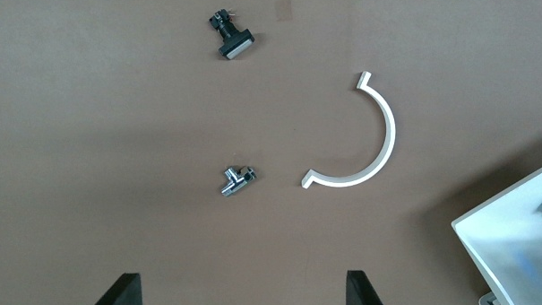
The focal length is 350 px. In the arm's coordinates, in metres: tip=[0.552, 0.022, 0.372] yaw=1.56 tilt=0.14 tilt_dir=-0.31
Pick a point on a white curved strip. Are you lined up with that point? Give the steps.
White curved strip: at (338, 182)
Spot straight below the gripper: (271, 134)
Error right in the picture ~ 0.102 m
Error up in the picture ~ -0.073 m
Picture right, in the arm's axes = (cos(yaw), sin(yaw)) = (cos(1.56), sin(1.56)) = (0.011, 1.000)
Picture up, in the arm's axes = (-sin(yaw), cos(yaw)) = (-1.000, 0.011)
Move = error right * picture right + error up * picture up = 0.102 * (0.011, 1.000) + (-0.073) * (-1.000, 0.011) = (0.074, 0.101) m
Target = tip + move = (0.552, 0.022) + (0.074, 0.101) = (0.626, 0.123) m
Distance to move = sqrt(0.074**2 + 0.101**2) = 0.125 m
Lined up (within 0.02 m)? 0.125 >= 0.02, so no
